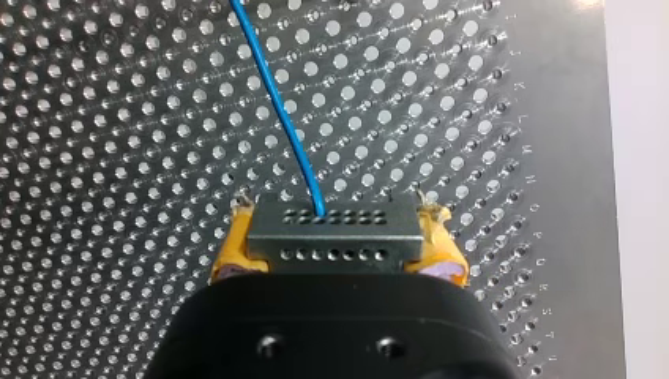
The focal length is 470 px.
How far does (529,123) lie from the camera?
0.970 feet

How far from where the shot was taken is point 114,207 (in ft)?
1.206

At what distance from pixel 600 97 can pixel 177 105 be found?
27.2 cm

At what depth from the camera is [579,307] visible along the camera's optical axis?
333mm

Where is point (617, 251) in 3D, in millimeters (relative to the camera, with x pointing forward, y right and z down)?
(315, 189, 38)

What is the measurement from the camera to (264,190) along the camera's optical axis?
342 millimetres

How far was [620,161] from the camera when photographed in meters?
0.308

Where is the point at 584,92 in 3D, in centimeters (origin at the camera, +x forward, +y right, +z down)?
(28.4, 15.0, -6.1)

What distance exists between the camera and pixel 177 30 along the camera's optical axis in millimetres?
312

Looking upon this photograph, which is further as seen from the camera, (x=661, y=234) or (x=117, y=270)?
(x=117, y=270)

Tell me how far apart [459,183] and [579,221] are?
0.267 feet

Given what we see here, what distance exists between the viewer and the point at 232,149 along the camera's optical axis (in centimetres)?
33.5

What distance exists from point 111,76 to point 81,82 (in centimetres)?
2.4

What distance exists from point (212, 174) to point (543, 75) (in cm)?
23.0

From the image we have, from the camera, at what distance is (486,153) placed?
307mm

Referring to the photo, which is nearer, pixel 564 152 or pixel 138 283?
pixel 564 152

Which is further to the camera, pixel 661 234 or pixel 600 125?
pixel 661 234
